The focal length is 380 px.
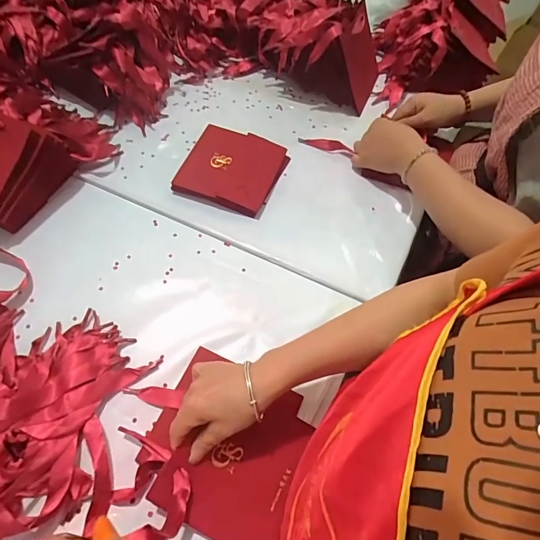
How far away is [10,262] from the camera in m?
0.516

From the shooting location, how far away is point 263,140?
0.620 metres

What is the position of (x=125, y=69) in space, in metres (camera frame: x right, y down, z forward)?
(-0.227, -0.316, 0.592)

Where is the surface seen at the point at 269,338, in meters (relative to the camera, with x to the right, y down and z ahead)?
(0.000, 0.087, 0.482)

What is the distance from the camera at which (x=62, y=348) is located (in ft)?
1.471

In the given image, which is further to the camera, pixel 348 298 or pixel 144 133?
pixel 144 133

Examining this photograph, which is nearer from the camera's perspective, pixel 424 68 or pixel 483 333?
pixel 483 333

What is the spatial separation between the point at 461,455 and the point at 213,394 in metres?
0.250

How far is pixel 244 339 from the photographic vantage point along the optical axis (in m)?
0.480

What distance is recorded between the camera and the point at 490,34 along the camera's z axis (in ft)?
2.601

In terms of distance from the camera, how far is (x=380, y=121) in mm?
580

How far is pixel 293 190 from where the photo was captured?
0.595m

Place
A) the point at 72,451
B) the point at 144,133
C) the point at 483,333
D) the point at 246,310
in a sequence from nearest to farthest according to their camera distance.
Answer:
the point at 483,333, the point at 72,451, the point at 246,310, the point at 144,133

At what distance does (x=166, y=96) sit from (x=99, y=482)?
617 mm

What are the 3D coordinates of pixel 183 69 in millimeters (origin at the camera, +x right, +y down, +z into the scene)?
(-166, -385, 722)

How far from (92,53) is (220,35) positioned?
0.932 ft

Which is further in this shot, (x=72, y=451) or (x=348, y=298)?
(x=348, y=298)

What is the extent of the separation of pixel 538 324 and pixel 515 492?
6.9cm

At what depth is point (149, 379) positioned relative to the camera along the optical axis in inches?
17.58

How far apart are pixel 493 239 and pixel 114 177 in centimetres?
54.9

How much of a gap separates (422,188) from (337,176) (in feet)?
0.478

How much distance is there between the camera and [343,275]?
523 mm

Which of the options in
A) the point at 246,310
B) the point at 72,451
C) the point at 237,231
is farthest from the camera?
the point at 237,231
